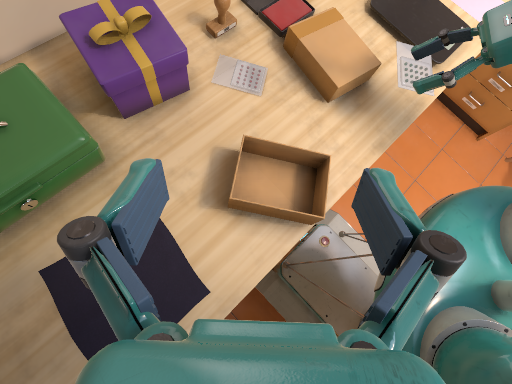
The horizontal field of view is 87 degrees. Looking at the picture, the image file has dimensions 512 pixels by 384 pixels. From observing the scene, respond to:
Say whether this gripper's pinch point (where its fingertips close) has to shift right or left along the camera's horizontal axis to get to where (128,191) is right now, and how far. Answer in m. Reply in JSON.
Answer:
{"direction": "left", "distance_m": 0.054}

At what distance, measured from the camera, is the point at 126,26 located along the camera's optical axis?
0.39m

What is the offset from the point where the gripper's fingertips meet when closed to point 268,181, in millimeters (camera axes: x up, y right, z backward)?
(14, 19, -341)

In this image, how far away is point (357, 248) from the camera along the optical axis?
3.971 feet

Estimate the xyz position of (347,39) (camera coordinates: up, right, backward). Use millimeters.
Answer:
(304, 183, -536)

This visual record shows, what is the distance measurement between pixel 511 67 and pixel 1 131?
1937 mm

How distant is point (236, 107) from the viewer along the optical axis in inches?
20.20

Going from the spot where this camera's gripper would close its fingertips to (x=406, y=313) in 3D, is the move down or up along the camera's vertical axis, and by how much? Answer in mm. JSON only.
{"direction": "down", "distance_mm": 40}

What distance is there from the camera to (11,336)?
36.4 cm

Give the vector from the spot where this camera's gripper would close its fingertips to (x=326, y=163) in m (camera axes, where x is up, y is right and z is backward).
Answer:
(0.043, 0.116, -0.317)

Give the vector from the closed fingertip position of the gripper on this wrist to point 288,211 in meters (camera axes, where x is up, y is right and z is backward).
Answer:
(-0.034, 0.047, -0.272)

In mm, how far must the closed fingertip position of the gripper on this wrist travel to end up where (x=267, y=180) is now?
342

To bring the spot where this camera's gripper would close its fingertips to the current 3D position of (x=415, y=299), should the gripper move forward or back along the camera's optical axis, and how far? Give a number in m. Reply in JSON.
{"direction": "back", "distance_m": 0.054}

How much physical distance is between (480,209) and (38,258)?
0.75 m

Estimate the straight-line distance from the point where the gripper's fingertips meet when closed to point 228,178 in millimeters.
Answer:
339

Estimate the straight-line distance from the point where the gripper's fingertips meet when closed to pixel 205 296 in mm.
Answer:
331

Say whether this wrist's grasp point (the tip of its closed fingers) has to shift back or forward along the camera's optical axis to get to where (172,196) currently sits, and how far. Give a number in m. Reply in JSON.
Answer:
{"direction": "forward", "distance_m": 0.312}

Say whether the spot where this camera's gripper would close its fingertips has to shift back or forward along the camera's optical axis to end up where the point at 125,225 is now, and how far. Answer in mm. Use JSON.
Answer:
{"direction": "back", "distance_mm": 40}

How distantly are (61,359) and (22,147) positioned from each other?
29.0 centimetres

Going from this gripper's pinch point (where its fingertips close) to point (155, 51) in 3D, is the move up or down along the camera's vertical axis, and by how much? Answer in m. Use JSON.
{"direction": "up", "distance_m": 0.207}
